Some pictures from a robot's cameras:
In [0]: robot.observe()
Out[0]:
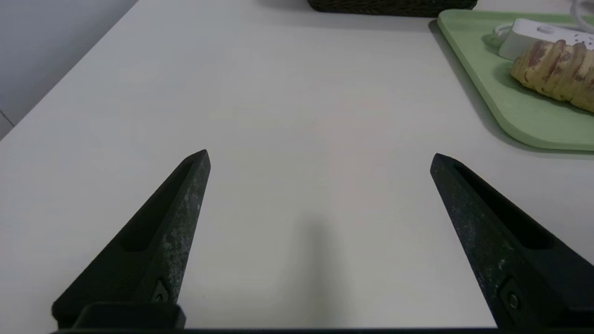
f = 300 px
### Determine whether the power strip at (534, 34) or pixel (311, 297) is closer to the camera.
Pixel (311, 297).

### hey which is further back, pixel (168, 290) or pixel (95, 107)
Pixel (95, 107).

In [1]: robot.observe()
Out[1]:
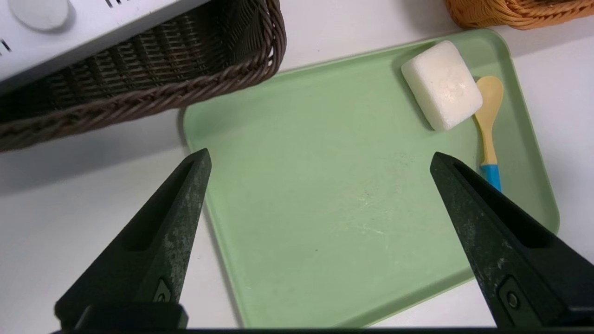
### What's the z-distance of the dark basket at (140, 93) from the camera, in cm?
Approximately 18.6 centimeters.

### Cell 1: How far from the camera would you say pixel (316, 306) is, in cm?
Approximately 29.9 centimeters.

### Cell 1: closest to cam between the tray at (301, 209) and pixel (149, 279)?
Pixel (149, 279).

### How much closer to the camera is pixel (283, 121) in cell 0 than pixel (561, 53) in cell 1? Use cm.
12.5 centimeters.

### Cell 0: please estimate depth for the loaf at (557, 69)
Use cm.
Approximately 27.8 centimeters.

